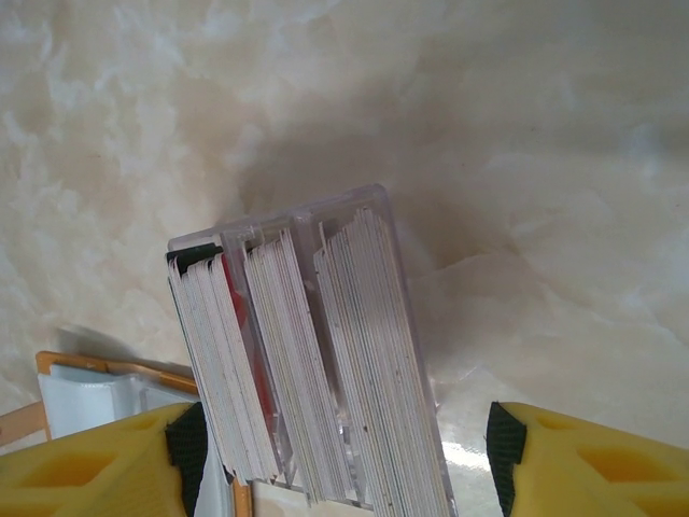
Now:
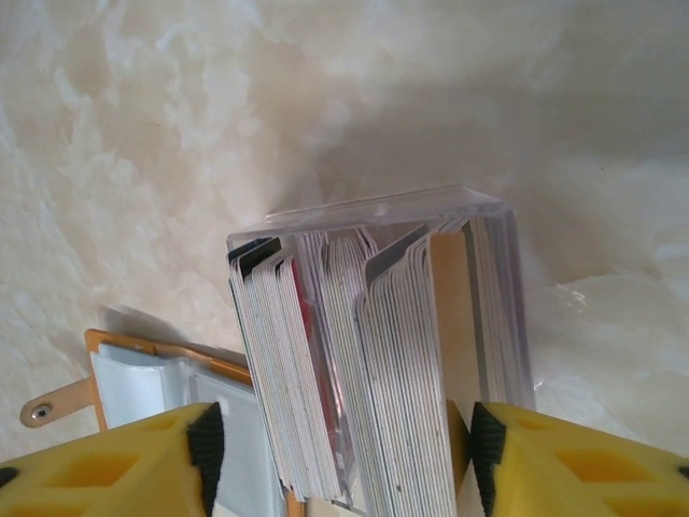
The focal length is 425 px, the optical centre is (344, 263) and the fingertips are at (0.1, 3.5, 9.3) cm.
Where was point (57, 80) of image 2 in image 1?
[6, 122]
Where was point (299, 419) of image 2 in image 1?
[237, 403]
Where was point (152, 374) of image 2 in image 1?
[103, 390]
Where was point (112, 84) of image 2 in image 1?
[56, 122]
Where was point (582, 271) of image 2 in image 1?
[459, 254]
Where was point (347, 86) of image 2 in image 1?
[257, 111]
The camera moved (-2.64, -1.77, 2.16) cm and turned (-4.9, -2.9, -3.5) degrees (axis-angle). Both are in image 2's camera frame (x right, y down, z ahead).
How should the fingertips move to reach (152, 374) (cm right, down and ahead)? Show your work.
In image 1: (103, 390)
Lens distortion: small
With the camera's turn undone = (103, 390) rotated by (4.9, 2.9, 3.5) degrees = (129, 335)
Parallax in y = 335 − 374 = -39 px
Pixels from centre = 335 − 263 = 72 px
Depth = (focal length × move down − pixels from centre × move ahead) / parallax = (425 × (-1.77) − 72 × 2.16) / (-39) = (-752.25 − 155.52) / (-39) = -907.77 / (-39) = 23.3 cm
Right of the camera = (x − centre x) × depth / focal length = (152 − 344) × 23.3 / 425 = -10.5 cm
Down from the camera = (y − centre y) × depth / focal length = (374 − 263) × 23.3 / 425 = 6.1 cm
From the fingertips = (right, down, depth) − fingertips = (-10.5, 6.1, 23.3) − (0.1, 3.5, 9.3) = (-10.6, 2.6, 14.0) cm
Would closing now pinch that exact spot? no
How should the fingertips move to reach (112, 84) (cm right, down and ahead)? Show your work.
In image 1: (56, 122)
Lens distortion: small
With the camera's turn undone = (56, 122) rotated by (4.9, 2.9, 3.5) degrees = (87, 69)
Parallax in x = 87 − 112 = -25 px
Pixels from centre = 87 − 344 = -257 px
Depth = (focal length × move right − pixels from centre × move ahead) / parallax = (425 × (-2.64) − (-257) × 2.16) / (-25) = (-1122 − (-555.12)) / (-25) = -566.88 / (-25) = 22.7 cm
Right of the camera ≈ -12.6 cm
Down from the camera ≈ -9.6 cm
From the fingertips = (right, down, depth) − fingertips = (-12.6, -9.6, 22.7) − (0.1, 3.5, 9.3) = (-12.7, -13.1, 13.4) cm
Would closing now pinch that exact spot? no
